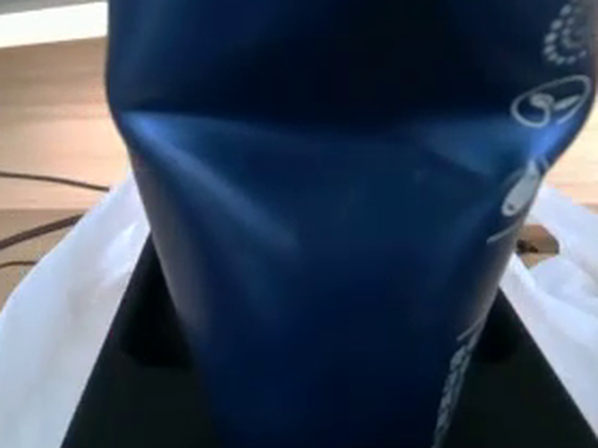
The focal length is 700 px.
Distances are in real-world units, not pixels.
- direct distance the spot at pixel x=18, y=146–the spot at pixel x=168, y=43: 55.2cm
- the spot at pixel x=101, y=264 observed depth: 26.4cm
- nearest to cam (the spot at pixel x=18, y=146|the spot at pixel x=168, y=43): the spot at pixel x=168, y=43
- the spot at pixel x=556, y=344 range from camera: 29.1cm
